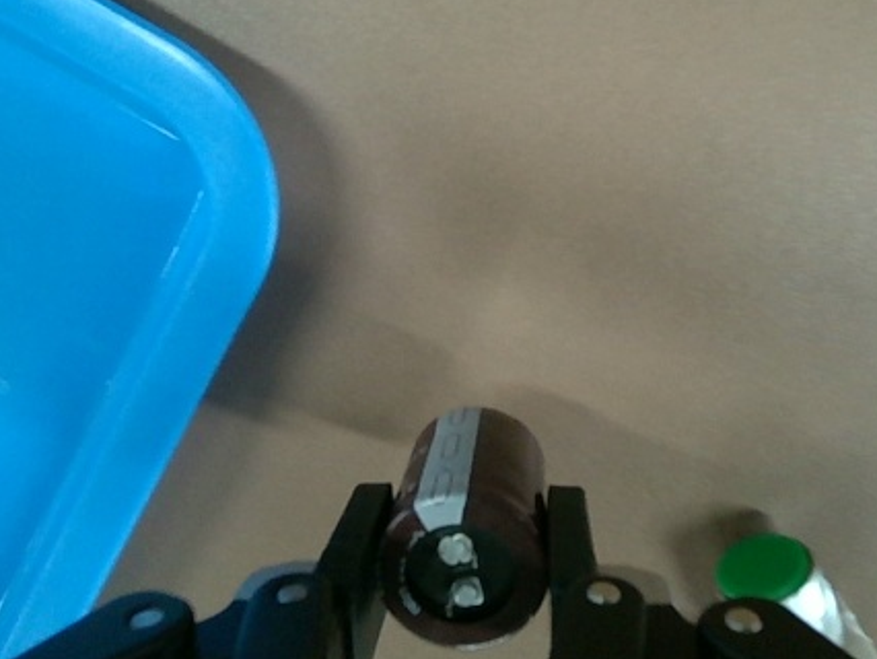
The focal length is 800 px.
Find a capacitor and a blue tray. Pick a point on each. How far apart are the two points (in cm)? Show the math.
Capacitor: pixel (470, 499), depth ≈ 13.9 cm
Blue tray: pixel (17, 293), depth ≈ 19.4 cm
Offset in the image plane ≈ 11.9 cm
Depth offset = 19.4 - 13.9 = 5.5 cm
Straight-line distance = √(offset in the image plane² + depth offset²) = √(11.9² + 5.5²) = 13.1 cm
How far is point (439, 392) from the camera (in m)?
0.205
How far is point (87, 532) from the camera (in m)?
0.179
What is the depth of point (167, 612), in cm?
11.1
